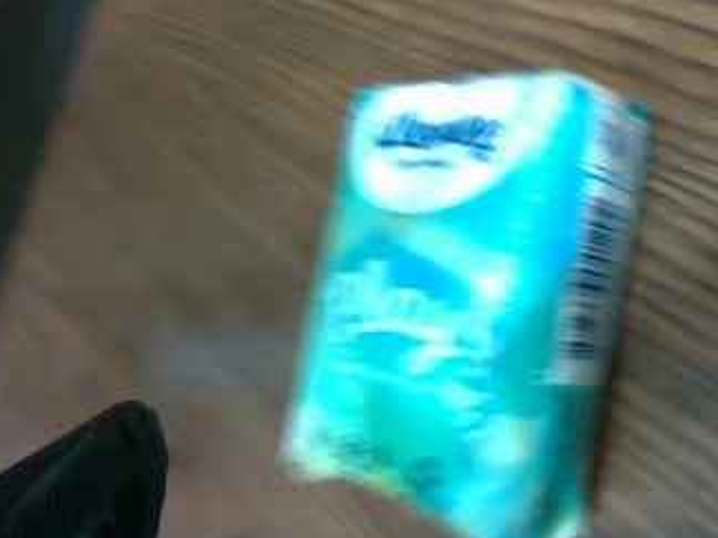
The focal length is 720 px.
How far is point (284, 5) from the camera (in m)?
0.209
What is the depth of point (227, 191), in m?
0.207
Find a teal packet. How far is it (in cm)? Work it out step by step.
Position in the image: (466, 284)
Endpoints: (429, 513), (501, 76)
Size in the image = √((501 − 429)² + (513 − 76)²) = 443 px
Real size ≈ 7.0 cm
Distance from the camera = focal length × real size / size in the image = 720 × 7.0 / 443 = 11.4 cm
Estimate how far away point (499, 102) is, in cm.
11.8
